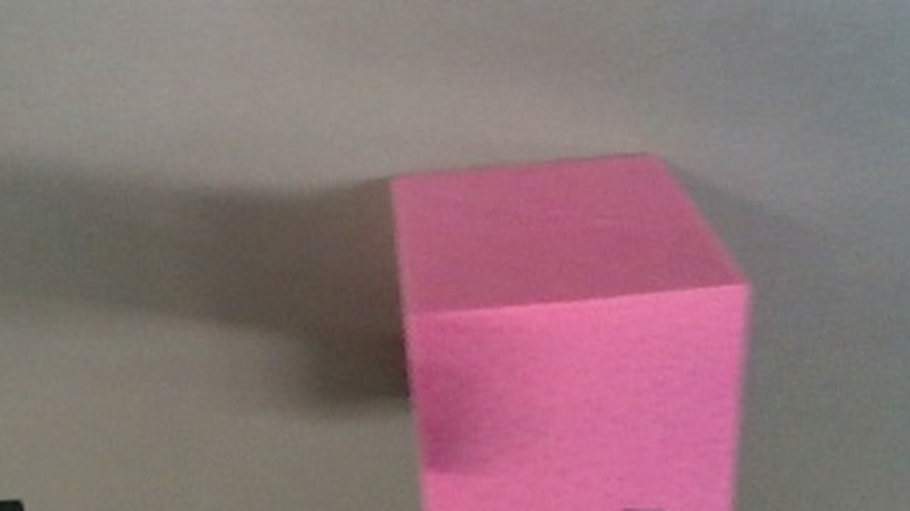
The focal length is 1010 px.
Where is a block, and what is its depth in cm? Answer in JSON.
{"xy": [571, 291], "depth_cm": 17.4}
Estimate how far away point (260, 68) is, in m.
0.213
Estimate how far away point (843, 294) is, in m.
0.242
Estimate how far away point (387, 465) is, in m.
0.255
